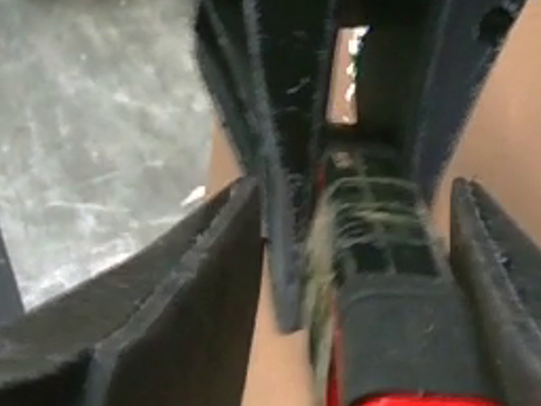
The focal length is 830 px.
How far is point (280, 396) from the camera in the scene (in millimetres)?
348

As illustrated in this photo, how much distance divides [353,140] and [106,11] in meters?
0.410

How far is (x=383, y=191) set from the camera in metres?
0.151

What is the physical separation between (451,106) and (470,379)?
8.0 centimetres

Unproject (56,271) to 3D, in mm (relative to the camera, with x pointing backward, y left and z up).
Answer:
(-502, 120, -37)

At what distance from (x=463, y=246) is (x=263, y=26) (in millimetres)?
60

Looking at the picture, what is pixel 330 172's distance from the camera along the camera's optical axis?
0.550 feet

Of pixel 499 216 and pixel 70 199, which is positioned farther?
pixel 70 199

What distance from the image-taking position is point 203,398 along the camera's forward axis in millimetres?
108

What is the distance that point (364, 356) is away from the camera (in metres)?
0.104

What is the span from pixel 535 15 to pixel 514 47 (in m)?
0.020

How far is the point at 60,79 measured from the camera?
54.4 cm

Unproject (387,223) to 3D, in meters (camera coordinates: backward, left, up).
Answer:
(-0.135, -0.019, -0.003)

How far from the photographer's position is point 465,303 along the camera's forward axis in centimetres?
11.2

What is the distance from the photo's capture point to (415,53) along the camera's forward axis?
0.541 ft

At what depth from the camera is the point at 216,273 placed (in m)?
0.114

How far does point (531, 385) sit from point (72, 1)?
53.9 centimetres

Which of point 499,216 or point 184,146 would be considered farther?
point 184,146

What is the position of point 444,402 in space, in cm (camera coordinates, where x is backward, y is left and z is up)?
(-9.9, -2.1, -2.3)

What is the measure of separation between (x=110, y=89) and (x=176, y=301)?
45.4 cm
